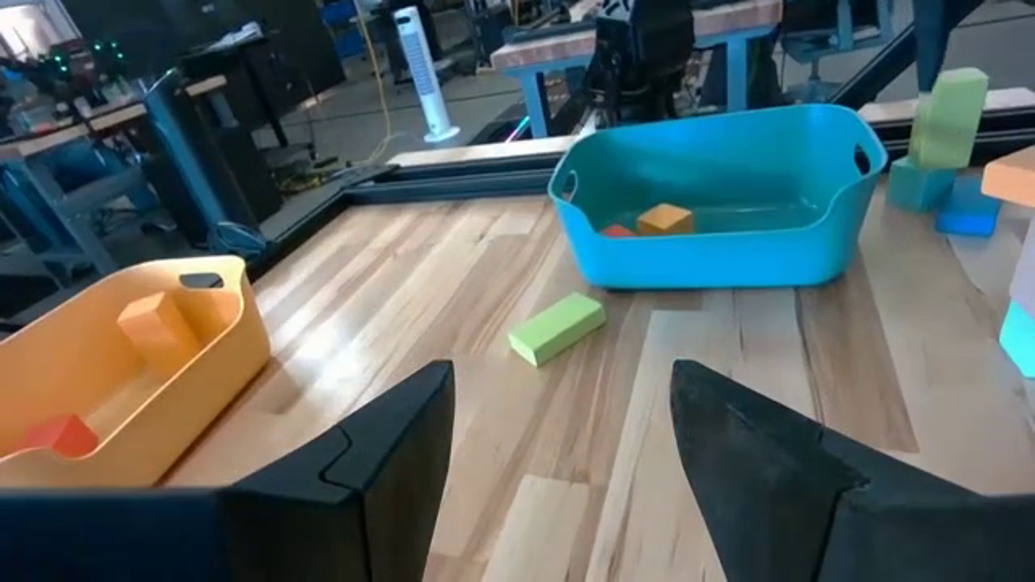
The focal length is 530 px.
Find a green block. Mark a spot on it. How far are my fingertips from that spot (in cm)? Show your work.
Where the fingertips would meet: pixel (569, 387), depth ≈ 11.0 cm
Green block: pixel (547, 333), depth ≈ 34.0 cm
Forward = object depth − fingertip depth = 34.0 − 11.0 = 23.0 cm
Right of the fingertips ≈ 0.7 cm
Down from the fingertips ≈ 0.6 cm
Total distance = √(forward² + right² + down²) = √(23.0² + 0.7² + 0.6²) = 23.0 cm
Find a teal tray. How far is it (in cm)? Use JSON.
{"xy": [770, 170], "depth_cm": 42.0}
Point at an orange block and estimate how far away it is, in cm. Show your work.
Position in the image: (667, 219)
Edge pixels: (637, 219), (692, 219)
Apparent size = 692 − 637 = 55 px
Physical size ≈ 4.1 cm
Distance = focal length × physical size / apparent size = 530 × 4.1 / 55 = 39.5 cm
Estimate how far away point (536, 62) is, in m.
1.513
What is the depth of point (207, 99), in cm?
331.4
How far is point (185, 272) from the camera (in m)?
0.417
